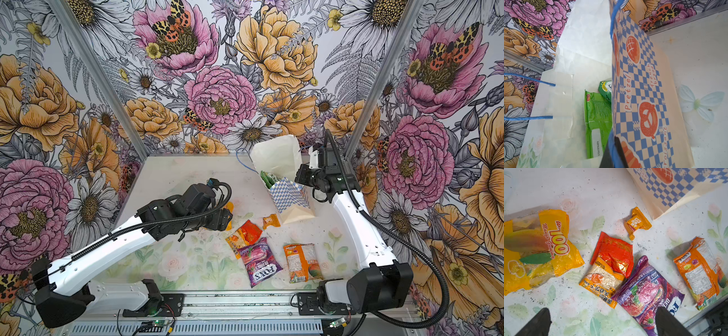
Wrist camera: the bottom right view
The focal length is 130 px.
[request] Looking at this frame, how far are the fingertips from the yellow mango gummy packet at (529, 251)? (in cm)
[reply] Around 20.7 centimeters.
